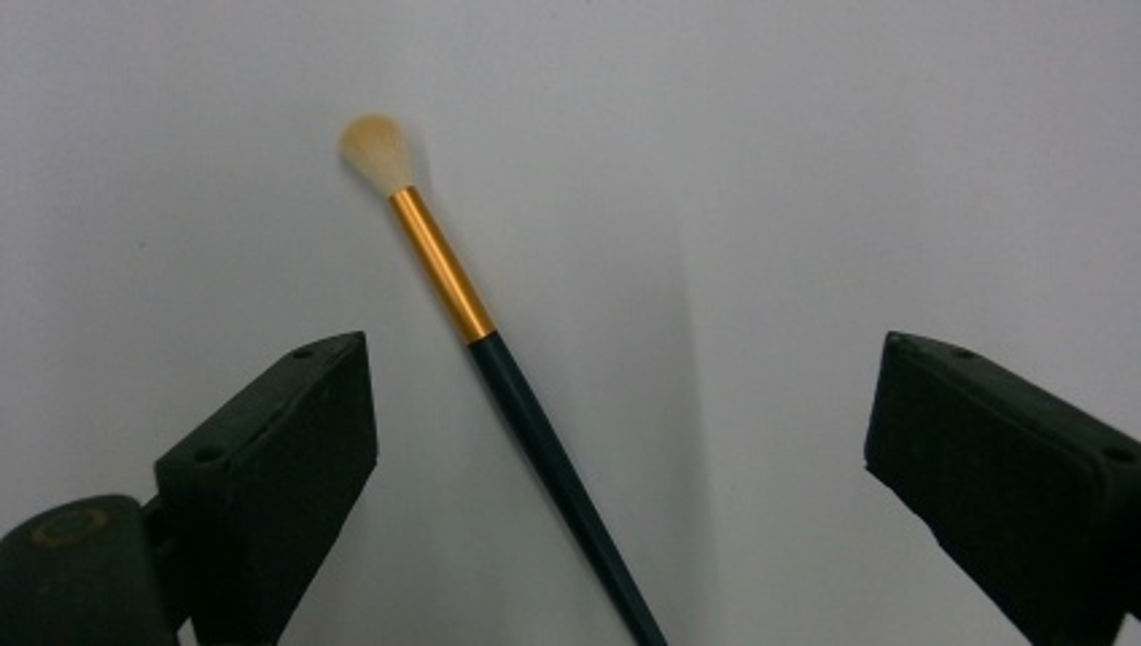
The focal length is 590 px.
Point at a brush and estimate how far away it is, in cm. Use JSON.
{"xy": [375, 149], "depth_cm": 12.1}
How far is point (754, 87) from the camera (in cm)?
15.1
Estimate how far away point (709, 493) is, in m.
0.143
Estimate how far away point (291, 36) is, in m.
0.124
